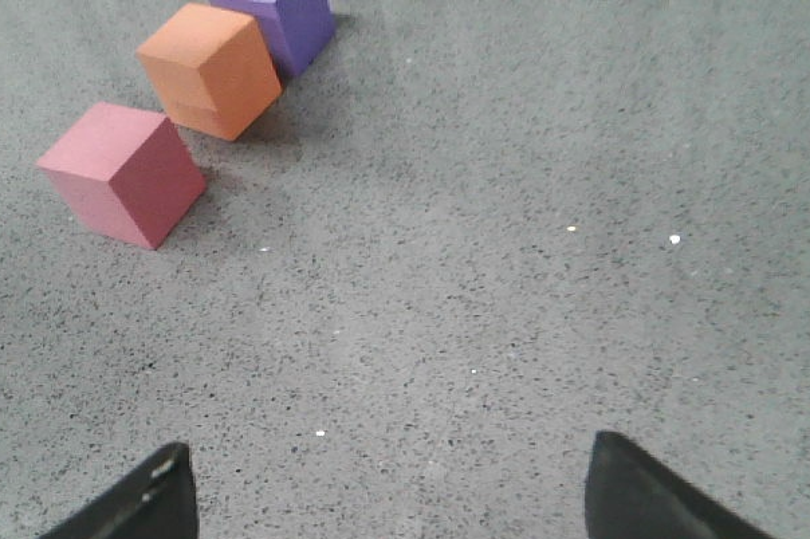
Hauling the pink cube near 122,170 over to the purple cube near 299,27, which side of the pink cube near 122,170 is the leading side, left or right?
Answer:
Right.
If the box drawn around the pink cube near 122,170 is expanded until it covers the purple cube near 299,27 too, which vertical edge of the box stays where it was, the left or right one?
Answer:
Left.
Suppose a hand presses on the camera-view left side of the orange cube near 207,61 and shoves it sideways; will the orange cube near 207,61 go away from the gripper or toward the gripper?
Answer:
Toward the gripper.
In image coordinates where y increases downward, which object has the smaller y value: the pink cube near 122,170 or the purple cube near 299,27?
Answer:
The purple cube.
